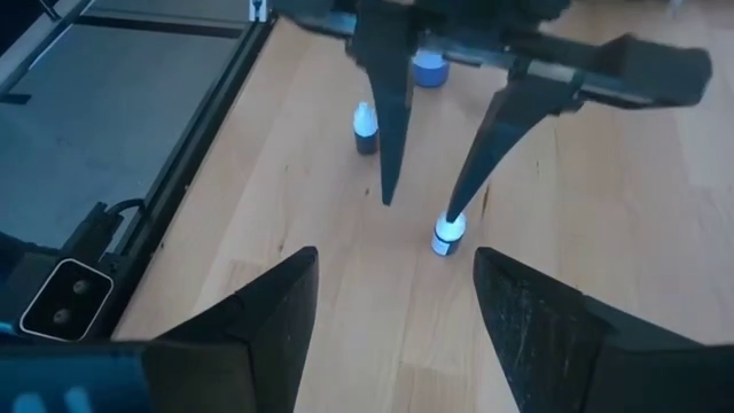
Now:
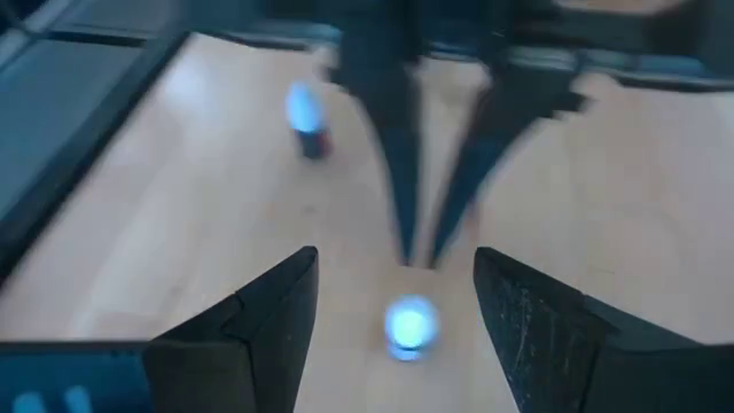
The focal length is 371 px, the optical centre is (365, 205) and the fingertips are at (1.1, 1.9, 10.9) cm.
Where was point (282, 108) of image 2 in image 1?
[351, 117]
